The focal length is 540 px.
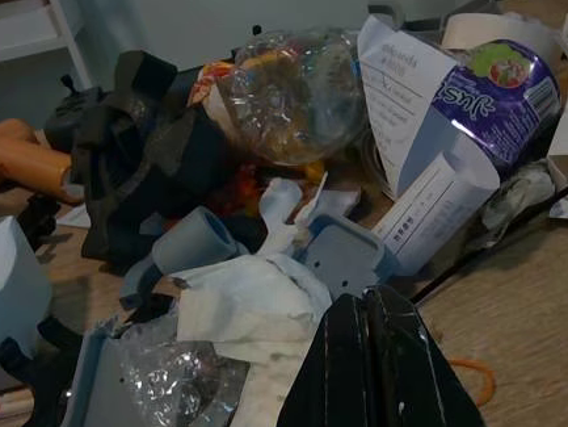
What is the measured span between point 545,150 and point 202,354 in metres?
0.207

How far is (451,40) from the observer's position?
1.183 feet

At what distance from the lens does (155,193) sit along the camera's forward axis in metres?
0.274

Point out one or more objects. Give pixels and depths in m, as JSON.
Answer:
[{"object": "purple packet", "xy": [499, 105], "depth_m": 0.275}]

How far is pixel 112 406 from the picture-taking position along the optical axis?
0.201 metres

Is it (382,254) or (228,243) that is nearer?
(382,254)

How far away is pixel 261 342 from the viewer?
0.632 feet

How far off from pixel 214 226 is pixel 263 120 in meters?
0.059

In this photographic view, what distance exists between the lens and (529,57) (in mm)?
283

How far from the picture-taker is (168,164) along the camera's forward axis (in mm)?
257

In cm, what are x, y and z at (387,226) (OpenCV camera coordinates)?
(4.6, 0.6, 23.5)

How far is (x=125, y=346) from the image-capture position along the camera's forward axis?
213 millimetres

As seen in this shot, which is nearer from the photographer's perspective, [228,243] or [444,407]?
[444,407]

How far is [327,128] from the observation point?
25.8 centimetres

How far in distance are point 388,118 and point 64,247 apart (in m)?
0.209

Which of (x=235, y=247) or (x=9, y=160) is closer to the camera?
(x=235, y=247)

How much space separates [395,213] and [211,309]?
0.089m

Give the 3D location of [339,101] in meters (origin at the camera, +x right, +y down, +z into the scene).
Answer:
(0.027, -0.054, 0.260)
